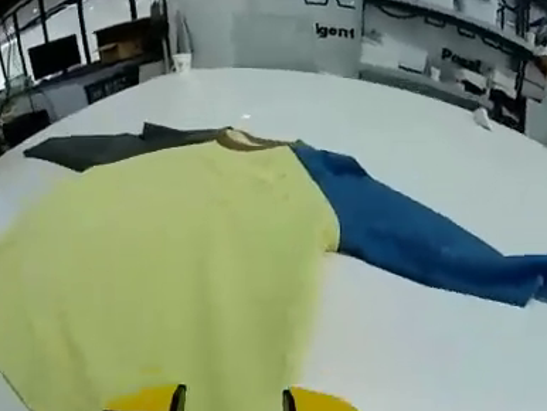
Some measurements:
Prompt: distance camera the spot at (294, 183)
A rough figure will do.
Response: 344 millimeters.

Prompt: Straight-line distance, the spot at (347, 394) to the spot at (298, 277)? A rough figure will do.
Response: 100 millimeters.

Prompt: am i right that the spot at (347, 394) is further from camera than the spot at (298, 277)
Answer yes or no.
Response: No.

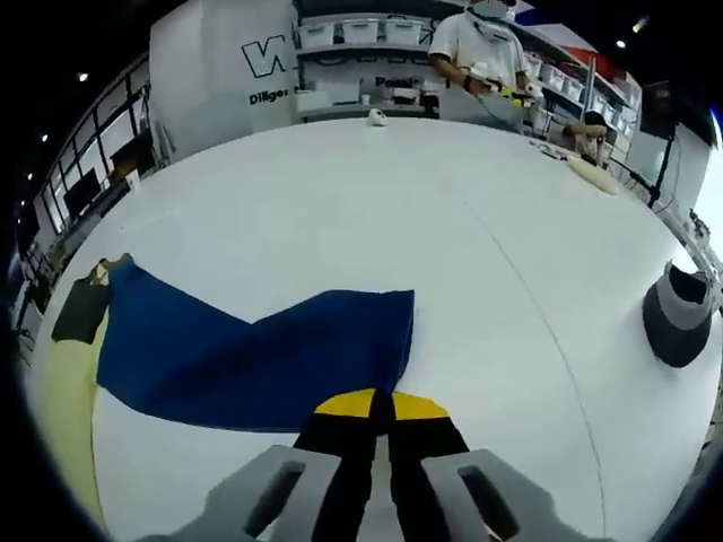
Prompt: distance camera the spot at (391, 162)
A rough figure will do.
Response: 366 millimeters.

Prompt: Straight-line distance, the spot at (259, 207) to the spot at (391, 162)? A rough figure will do.
Response: 227 millimeters.

Prompt: am i right that the spot at (191, 229) is further from camera than the spot at (436, 251)
Answer yes or no.
Response: Yes.

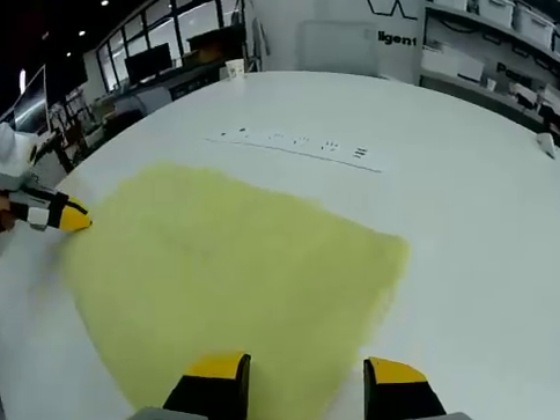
Prompt: distance camera the spot at (365, 287)
A rough figure will do.
Response: 162 millimeters.

Prompt: Straight-line distance, the spot at (473, 97) to the spot at (417, 259)? A rough figure will do.
Response: 2190 millimeters.

Prompt: am i right that the spot at (262, 130) is further from camera than the spot at (96, 258)
Answer yes or no.
Response: Yes.

